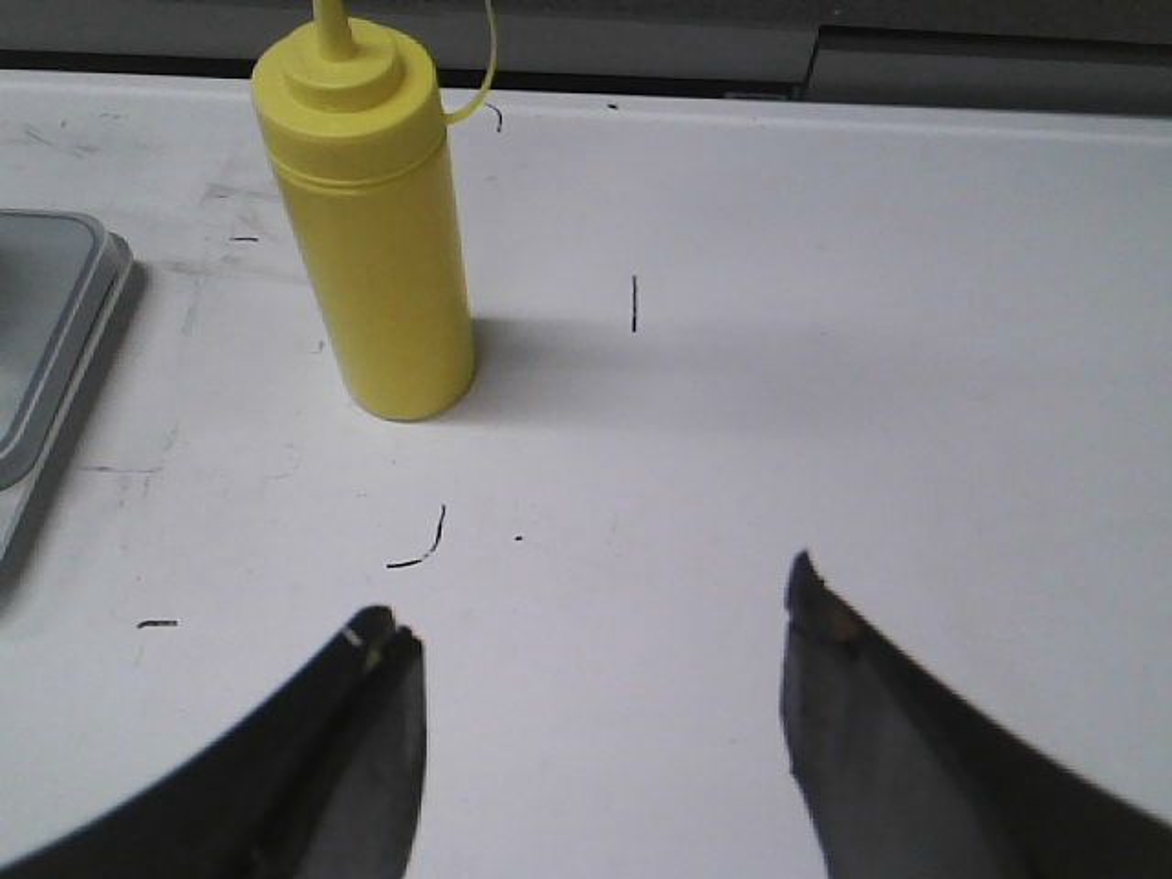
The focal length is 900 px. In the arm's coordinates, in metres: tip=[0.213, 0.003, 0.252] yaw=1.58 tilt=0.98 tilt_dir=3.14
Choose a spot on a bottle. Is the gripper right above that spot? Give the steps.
Bottle: pixel (348, 90)
Going straight down, the gripper lands: below the picture
Error right in the picture ~ -0.074 m
Error up in the picture ~ 0.206 m
Picture right, in the arm's axes = (cos(yaw), sin(yaw)) = (cos(1.58), sin(1.58)) = (-0.009, 1.000)
Picture up, in the arm's axes = (-sin(yaw), cos(yaw)) = (-1.000, -0.009)
Move = error right * picture right + error up * picture up = -0.074 * (-0.009, 1.000) + 0.206 * (-1.000, -0.009) = (-0.205, -0.076) m
Goal = tip + move = (0.213, 0.003) + (-0.205, -0.076) = (0.008, -0.073) m
Length of the move = sqrt((-0.205)**2 + (-0.076)**2) = 0.219 m
Lined up (within 0.02 m)? 0.219 >= 0.02, so no
